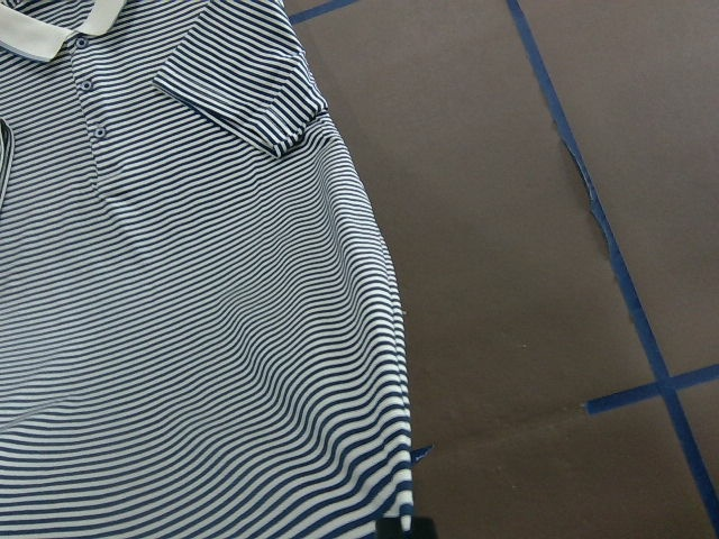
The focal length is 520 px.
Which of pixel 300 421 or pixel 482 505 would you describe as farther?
pixel 482 505

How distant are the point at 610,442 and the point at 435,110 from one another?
298mm

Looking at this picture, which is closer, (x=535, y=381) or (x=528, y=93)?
(x=535, y=381)

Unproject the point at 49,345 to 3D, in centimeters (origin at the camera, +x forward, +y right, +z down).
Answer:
(37.4, -22.4, 5.6)

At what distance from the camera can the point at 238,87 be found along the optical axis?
0.406 metres

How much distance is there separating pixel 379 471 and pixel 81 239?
303mm

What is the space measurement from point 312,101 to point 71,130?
0.674ft

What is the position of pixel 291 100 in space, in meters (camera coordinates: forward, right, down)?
(0.392, -0.052, -0.126)

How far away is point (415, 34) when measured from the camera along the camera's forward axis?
46.5cm

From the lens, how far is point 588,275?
0.405m

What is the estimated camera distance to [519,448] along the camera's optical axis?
0.389 metres

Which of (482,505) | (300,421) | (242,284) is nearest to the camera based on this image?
(300,421)

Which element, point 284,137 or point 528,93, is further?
point 528,93

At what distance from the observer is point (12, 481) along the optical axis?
0.310 metres

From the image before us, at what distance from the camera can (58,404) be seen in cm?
34.4

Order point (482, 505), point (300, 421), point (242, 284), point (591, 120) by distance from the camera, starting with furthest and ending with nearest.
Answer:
point (591, 120), point (482, 505), point (242, 284), point (300, 421)

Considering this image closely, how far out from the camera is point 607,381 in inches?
15.33

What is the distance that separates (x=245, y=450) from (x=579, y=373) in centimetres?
25.4

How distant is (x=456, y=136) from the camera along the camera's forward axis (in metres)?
0.441

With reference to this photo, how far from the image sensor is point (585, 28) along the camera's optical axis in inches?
17.41

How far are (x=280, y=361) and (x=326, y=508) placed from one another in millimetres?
93

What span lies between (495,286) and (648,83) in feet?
0.693

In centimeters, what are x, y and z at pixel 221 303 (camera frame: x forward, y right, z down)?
(35.7, -9.6, 2.5)
